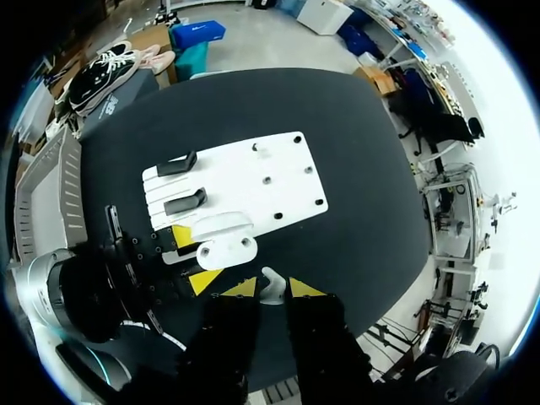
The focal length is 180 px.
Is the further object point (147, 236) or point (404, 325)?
point (404, 325)

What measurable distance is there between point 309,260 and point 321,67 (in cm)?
189.9

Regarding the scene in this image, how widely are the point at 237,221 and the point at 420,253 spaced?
1.996 ft

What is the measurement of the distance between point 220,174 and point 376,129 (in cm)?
42.4

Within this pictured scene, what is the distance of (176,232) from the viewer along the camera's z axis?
0.427ft

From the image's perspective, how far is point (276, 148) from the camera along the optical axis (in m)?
0.298

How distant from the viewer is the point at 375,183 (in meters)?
0.371

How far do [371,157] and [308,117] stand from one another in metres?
0.184

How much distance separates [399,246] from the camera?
1.285ft

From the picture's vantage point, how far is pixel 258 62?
3.719 ft

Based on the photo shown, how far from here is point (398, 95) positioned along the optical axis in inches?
54.81

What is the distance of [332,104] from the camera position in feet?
1.169

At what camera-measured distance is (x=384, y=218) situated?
1.230 ft

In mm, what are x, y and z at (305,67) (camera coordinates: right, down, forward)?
(308, -1387, 1268)

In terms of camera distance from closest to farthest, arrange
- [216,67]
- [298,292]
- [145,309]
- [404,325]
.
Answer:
[298,292] → [145,309] → [216,67] → [404,325]

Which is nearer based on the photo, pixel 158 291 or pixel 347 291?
pixel 158 291

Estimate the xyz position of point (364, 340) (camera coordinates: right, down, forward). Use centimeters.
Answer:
(86.9, 123.8, 121.6)
